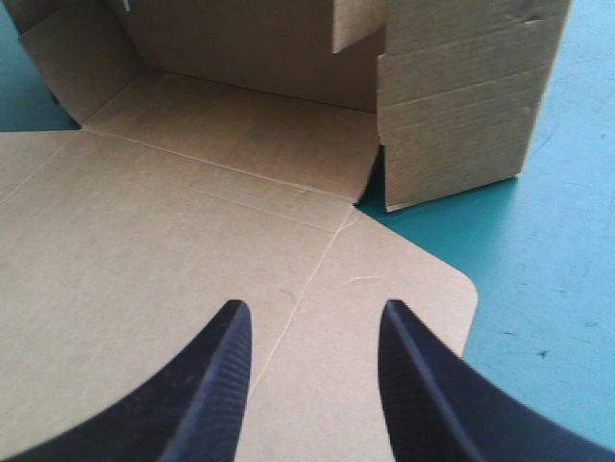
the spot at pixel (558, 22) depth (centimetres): 24.9
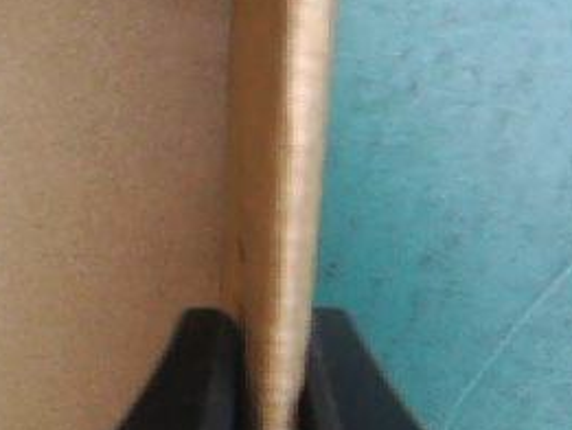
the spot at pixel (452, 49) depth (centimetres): 18.0
